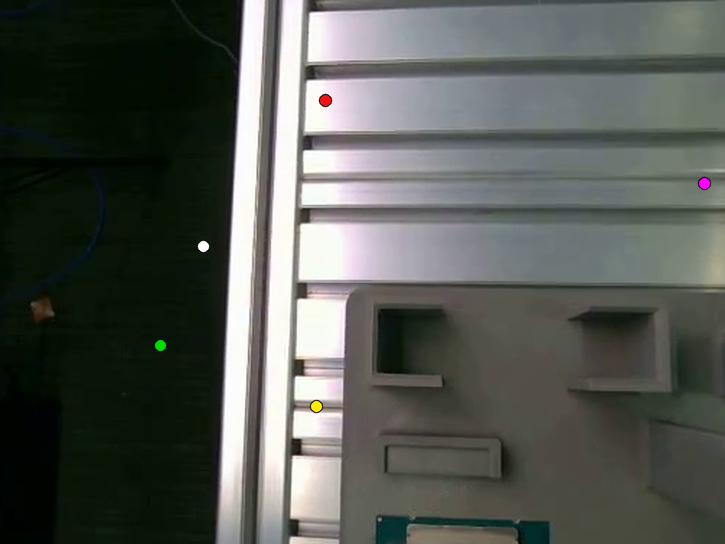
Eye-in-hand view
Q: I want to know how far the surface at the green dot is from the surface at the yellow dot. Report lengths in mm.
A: 968 mm.
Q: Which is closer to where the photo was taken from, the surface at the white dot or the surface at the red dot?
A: The surface at the red dot.
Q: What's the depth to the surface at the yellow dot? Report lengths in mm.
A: 289 mm.
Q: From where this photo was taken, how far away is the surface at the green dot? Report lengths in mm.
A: 1170 mm.
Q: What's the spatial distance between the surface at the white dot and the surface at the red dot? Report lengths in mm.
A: 932 mm.
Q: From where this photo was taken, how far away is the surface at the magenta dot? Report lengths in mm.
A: 283 mm.
